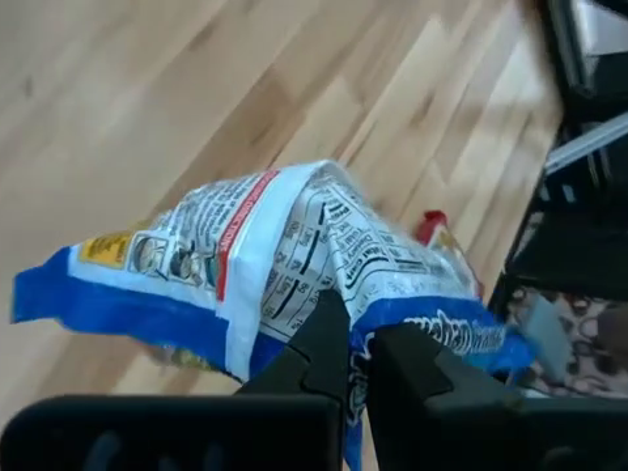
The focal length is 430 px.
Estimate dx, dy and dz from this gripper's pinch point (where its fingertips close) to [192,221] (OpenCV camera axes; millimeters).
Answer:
(-45, -24, 10)

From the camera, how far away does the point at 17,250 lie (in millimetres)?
191

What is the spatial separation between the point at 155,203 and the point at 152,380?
0.10 metres

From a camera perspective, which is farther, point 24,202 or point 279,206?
point 24,202

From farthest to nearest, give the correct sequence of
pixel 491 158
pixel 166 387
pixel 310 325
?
1. pixel 491 158
2. pixel 166 387
3. pixel 310 325

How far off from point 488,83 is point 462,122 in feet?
0.24

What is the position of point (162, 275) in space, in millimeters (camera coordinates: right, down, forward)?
(-41, 11, 115)

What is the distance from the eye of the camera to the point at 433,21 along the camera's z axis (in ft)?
1.30

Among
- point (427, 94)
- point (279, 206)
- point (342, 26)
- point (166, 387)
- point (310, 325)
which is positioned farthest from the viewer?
point (427, 94)

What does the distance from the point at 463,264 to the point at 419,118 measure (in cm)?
15.1

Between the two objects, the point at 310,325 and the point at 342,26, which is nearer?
the point at 310,325

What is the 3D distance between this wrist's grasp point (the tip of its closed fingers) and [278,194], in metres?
0.04

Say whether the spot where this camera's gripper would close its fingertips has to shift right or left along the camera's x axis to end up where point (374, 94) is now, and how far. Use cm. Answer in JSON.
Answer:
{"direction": "right", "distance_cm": 3.9}

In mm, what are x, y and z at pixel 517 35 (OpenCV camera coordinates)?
(252, -247, 520)

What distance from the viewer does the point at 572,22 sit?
58.6 cm

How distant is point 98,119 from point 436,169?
31.1 cm

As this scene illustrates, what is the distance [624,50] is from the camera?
25.08 inches

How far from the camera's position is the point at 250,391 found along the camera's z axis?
59 millimetres

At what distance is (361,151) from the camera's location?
0.34 metres

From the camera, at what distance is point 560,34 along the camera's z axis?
570mm

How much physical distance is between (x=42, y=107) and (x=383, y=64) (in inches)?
10.10

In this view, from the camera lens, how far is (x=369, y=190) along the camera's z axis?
355 millimetres

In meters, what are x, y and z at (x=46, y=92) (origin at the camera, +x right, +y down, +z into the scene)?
(-0.122, -0.065, 0.193)

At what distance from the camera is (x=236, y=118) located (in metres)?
0.26

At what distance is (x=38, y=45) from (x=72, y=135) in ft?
0.13

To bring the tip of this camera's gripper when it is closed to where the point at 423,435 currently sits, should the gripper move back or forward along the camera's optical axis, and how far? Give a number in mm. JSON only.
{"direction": "back", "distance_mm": 51}
